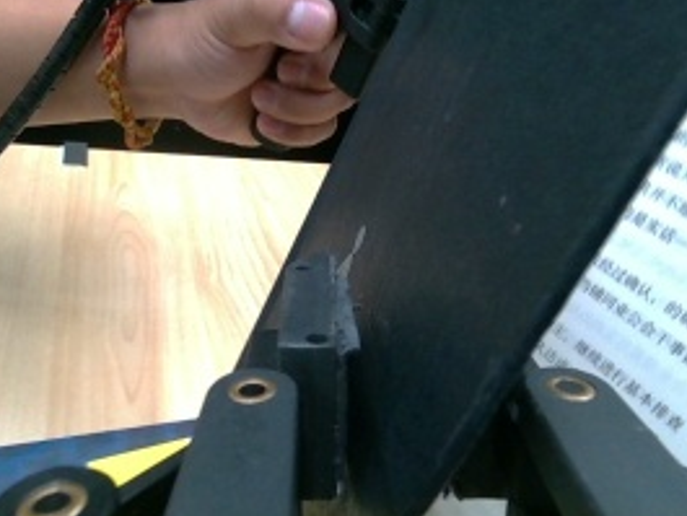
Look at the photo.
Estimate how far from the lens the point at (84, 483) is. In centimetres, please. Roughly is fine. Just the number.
6

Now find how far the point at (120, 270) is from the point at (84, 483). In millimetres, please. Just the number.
365

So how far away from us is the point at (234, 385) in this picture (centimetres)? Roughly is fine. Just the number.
7

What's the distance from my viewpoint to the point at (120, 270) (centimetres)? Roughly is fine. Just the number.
40

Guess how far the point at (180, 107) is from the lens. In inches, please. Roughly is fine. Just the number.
11

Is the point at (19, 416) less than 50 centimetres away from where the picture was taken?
yep

